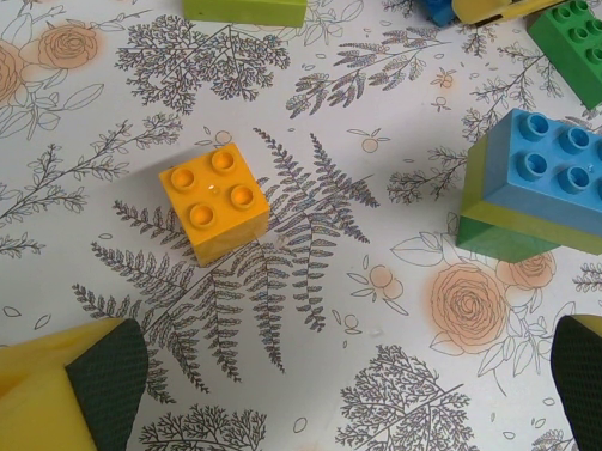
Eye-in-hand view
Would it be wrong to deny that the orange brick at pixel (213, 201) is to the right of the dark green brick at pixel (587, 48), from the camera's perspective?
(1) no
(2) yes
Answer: 1
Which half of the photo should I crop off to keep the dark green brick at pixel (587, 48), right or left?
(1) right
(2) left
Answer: 2
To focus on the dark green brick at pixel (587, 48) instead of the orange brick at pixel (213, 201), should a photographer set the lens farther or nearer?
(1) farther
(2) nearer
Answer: 1
